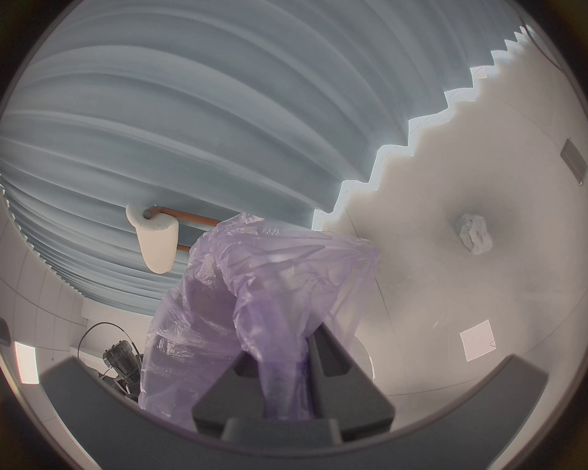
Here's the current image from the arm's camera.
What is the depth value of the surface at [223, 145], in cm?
40.9
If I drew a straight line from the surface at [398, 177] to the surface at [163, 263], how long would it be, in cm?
106.7
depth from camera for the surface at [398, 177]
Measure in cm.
48.3
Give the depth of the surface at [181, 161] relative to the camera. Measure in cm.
44.8
